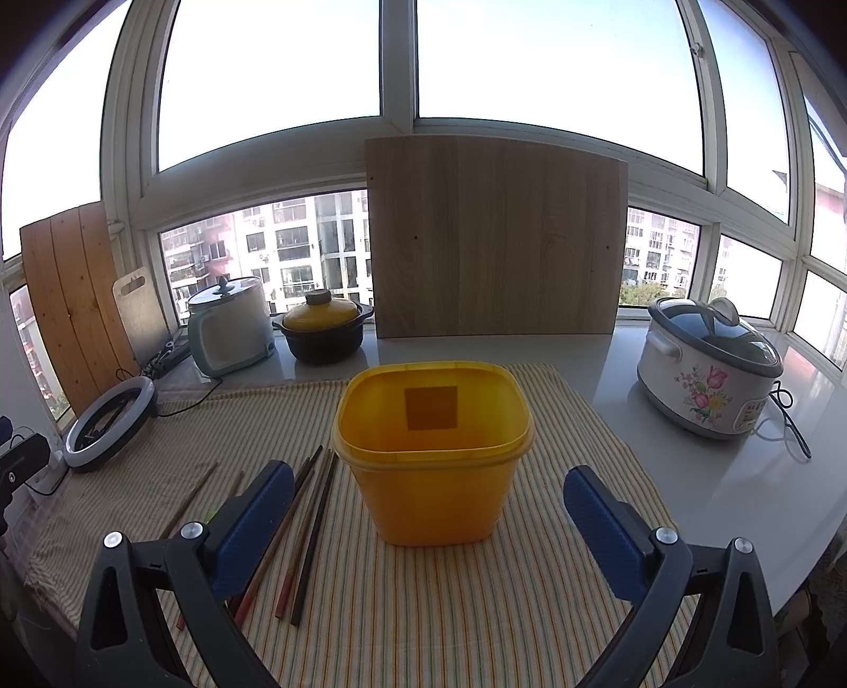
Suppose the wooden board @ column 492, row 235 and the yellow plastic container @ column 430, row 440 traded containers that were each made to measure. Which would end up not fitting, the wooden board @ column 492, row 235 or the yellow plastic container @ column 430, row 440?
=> the wooden board
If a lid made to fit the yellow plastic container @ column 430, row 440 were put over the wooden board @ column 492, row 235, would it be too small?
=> yes
